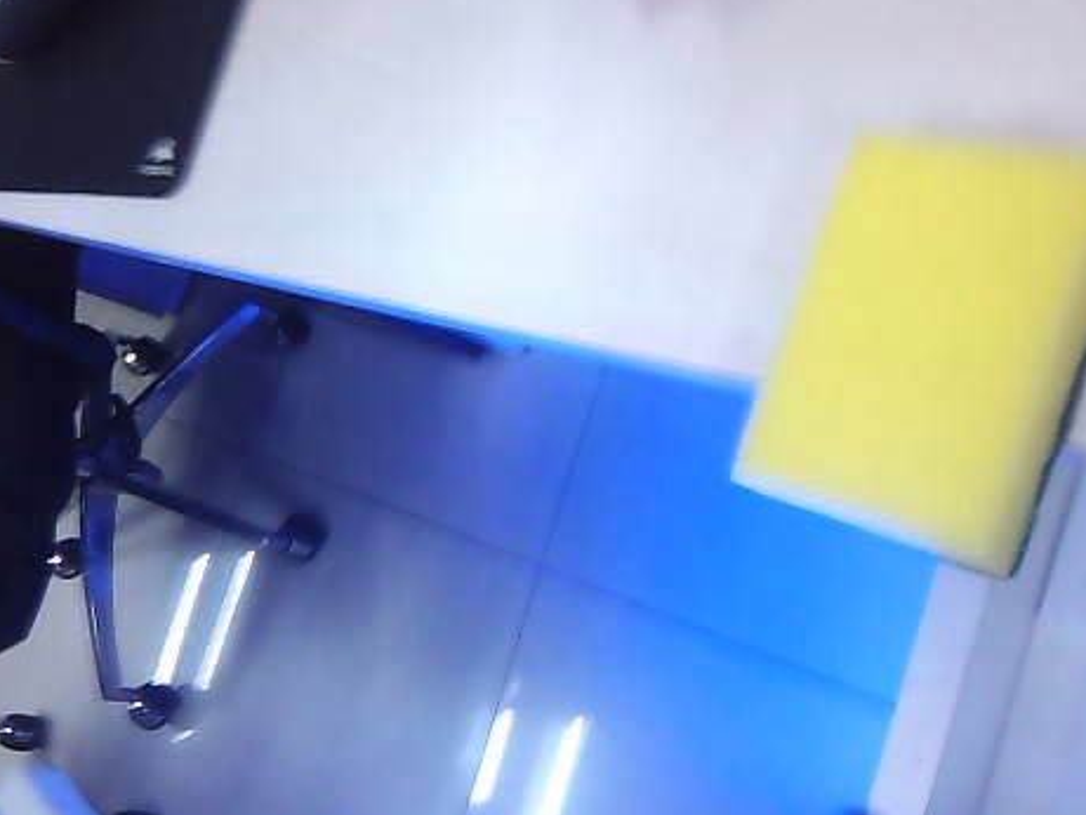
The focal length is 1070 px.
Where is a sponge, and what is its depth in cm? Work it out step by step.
Pixel: (910, 411)
Endpoints: (871, 527), (1003, 144)
Span in pixels = √((1003 − 871)² + (527 − 144)²) = 405 px
True span ≈ 10.2 cm
Depth = focal length × true span ÷ span in pixels = 1070 × 10.2 ÷ 405 = 26.9 cm
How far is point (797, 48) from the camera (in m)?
0.353
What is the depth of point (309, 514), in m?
1.422
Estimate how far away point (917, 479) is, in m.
0.259
